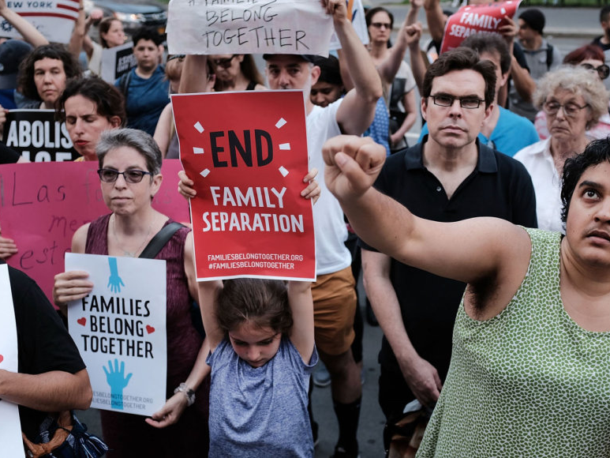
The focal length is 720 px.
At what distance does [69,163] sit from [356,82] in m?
1.40

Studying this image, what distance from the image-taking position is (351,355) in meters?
3.85

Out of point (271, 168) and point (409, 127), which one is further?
point (409, 127)

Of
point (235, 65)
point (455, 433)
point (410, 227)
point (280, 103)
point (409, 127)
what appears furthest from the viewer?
point (409, 127)

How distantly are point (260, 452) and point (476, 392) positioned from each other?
1065mm

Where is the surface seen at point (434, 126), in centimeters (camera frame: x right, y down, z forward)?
(53, -42, 295)

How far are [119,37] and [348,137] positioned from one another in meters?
6.94

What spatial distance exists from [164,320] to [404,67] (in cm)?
444

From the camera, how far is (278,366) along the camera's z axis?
2.78 meters

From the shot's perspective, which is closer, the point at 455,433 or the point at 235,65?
the point at 455,433

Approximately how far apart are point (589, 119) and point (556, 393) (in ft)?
7.91

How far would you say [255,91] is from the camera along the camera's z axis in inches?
104

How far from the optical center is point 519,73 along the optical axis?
18.8 ft

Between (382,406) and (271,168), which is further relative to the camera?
(382,406)

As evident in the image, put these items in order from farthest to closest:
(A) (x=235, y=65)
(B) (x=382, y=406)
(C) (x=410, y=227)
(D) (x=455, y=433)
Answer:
(A) (x=235, y=65)
(B) (x=382, y=406)
(D) (x=455, y=433)
(C) (x=410, y=227)

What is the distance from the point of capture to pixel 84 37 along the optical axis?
24.2ft

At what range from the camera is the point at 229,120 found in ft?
8.86

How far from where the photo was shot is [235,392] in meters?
2.73

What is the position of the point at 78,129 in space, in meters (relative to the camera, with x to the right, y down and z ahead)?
(-1.16, -0.51, 3.75)

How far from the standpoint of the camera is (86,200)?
346 cm

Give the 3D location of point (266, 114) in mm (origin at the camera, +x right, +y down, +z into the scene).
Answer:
(-142, -419, 2664)

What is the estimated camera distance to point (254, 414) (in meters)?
2.69

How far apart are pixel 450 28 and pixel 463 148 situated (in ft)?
7.18
